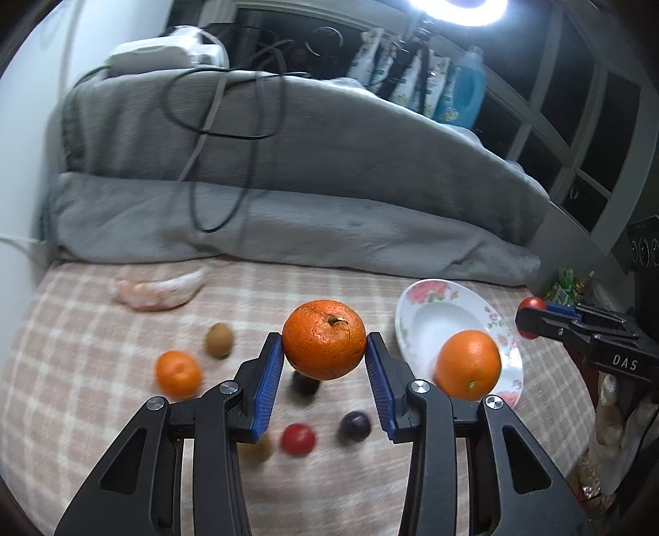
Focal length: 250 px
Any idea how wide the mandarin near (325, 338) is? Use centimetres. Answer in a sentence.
The width across the mandarin near (325, 338) works out to 3.8 cm.
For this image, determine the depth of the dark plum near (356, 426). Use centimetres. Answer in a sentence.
The dark plum near (356, 426) sits 15.9 cm from the camera.
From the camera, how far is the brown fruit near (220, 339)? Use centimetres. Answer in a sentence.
The distance between the lens and the brown fruit near (220, 339) is 18.2 cm.
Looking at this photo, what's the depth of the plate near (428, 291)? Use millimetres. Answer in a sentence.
The camera sees the plate near (428, 291) at a depth of 278 mm.
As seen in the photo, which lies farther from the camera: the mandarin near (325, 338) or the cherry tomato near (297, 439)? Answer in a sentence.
Depth comparison of the mandarin near (325, 338) and the cherry tomato near (297, 439): the farther is the cherry tomato.
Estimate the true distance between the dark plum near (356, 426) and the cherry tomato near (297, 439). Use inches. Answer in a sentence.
The Euclidean distance from the dark plum near (356, 426) to the cherry tomato near (297, 439) measures 1.7 in.
